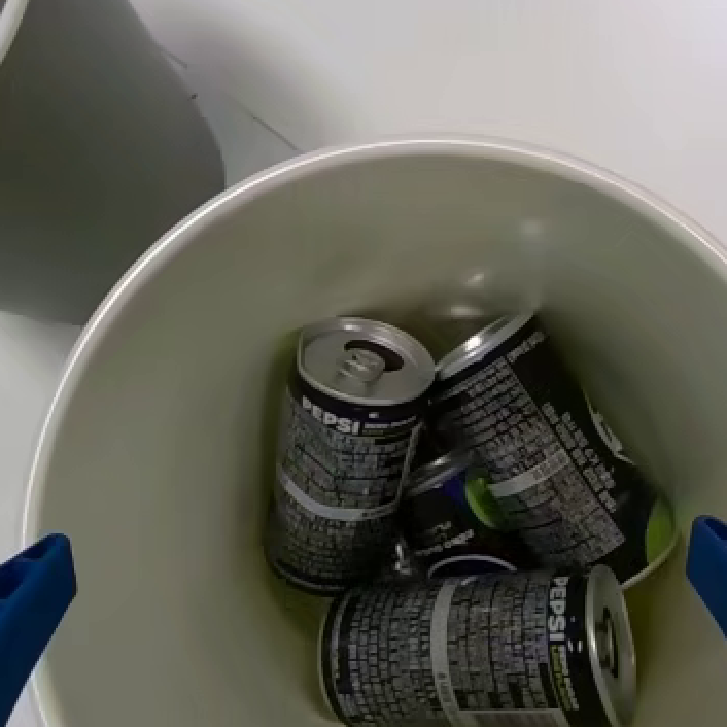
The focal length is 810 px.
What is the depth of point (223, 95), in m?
0.494
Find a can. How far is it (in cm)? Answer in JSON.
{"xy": [538, 651], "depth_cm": 26.2}
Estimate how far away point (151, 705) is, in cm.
23.2
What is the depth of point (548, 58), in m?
0.458
